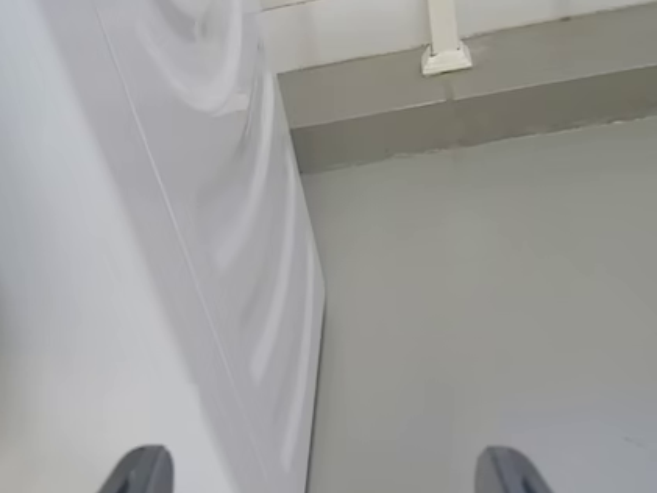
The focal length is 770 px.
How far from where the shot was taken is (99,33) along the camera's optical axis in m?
0.347

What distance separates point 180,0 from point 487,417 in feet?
1.400

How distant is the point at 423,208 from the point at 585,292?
0.275 meters

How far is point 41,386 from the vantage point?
0.406 metres

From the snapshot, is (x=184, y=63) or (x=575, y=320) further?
(x=575, y=320)

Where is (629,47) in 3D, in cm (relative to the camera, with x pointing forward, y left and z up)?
(112.0, -41.7, 27.3)

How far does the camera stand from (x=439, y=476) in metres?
0.622

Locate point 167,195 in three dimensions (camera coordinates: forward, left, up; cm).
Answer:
(39.7, 8.3, 2.5)

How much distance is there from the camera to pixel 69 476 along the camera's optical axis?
17.63 inches

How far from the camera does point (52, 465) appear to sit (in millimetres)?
441

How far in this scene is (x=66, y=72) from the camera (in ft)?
1.029

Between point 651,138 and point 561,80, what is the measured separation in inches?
5.59

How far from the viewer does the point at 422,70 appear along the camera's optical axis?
3.826 ft

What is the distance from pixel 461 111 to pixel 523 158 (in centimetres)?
10.8

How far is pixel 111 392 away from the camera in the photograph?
40.6cm

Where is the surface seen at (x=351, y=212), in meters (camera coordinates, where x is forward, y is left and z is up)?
(1.037, -0.029, 0.041)

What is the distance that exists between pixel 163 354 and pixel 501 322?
472 millimetres

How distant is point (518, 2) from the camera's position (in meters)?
1.233

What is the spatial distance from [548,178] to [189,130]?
2.170 feet
